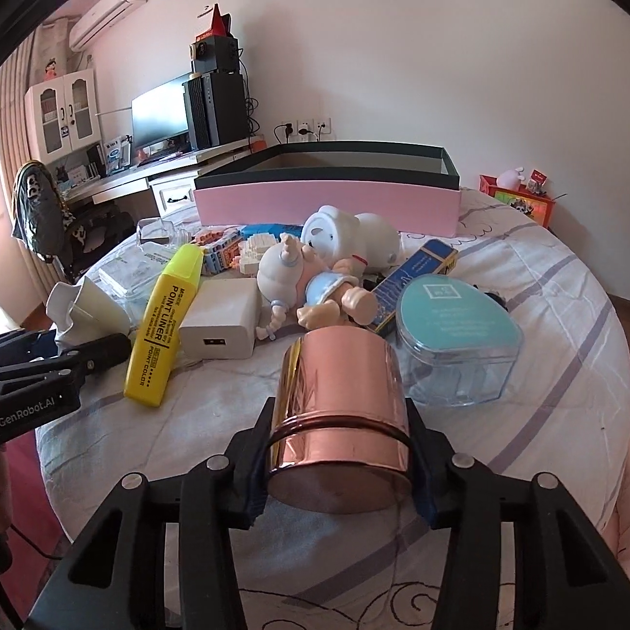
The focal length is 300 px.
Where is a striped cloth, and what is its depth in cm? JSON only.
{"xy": [562, 416], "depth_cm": 10.8}
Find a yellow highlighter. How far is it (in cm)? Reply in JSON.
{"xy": [155, 346], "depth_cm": 13.3}
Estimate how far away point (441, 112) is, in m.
1.01
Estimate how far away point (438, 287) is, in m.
0.14
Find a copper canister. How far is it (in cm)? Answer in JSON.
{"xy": [338, 436], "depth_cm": 7.4}
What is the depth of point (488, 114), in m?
0.94
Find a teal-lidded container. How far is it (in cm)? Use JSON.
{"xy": [457, 342], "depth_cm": 10.4}
